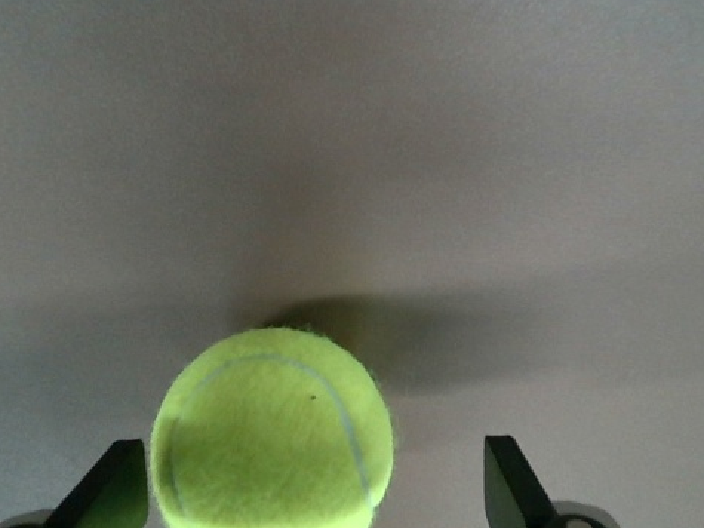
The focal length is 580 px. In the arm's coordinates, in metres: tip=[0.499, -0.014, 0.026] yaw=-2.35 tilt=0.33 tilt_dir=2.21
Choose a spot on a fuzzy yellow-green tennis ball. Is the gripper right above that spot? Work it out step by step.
Fuzzy yellow-green tennis ball: at (271, 432)
Going straight down, the gripper lands at: (315, 447)
Gap right in the picture ≈ -0.008 m
Gap up in the picture ≈ 0.021 m
Picture right, in the arm's axes = (cos(yaw), sin(yaw)) = (cos(-2.35), sin(-2.35)) = (-0.703, -0.711)
Picture up, in the arm's axes = (-sin(yaw), cos(yaw)) = (0.711, -0.703)
Move = gap right * picture right + gap up * picture up = -0.008 * (-0.703, -0.711) + 0.021 * (0.711, -0.703) = (0.021, -0.009) m
New position = tip + move = (0.499, -0.014) + (0.021, -0.009) = (0.520, -0.023) m
Distance to move = sqrt(0.021^2 + (-0.009)^2) = 0.023 m
Lined up (within 0.02 m)? 0.023 >= 0.02, so no
